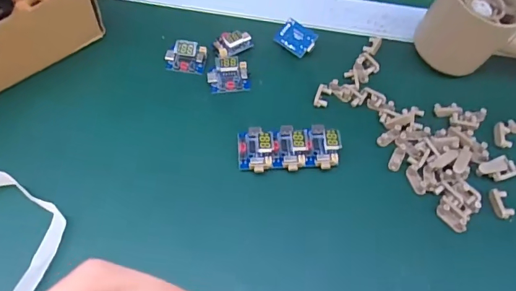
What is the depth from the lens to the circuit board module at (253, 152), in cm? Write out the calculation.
Edges: (255, 127), (255, 172)
Actual span across the view ≈ 3.0 cm
Span in pixels = 172 − 127 = 45 px
Focal length ≈ 430 px
Depth = focal length × actual span / span in pixels = 430 × 3.0 / 45 = 28.7 cm
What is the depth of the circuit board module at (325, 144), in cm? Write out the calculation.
Edges: (323, 125), (323, 169)
Actual span across the view ≈ 2.9 cm
Span in pixels = 169 − 125 = 44 px
Depth = focal length × actual span / span in pixels = 430 × 2.9 / 44 = 28.3 cm
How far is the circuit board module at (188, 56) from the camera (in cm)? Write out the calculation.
Edges: (164, 56), (207, 56)
Actual span across the view ≈ 3.2 cm
Span in pixels = 207 − 164 = 43 px
Depth = focal length × actual span / span in pixels = 430 × 3.2 / 43 = 32.0 cm
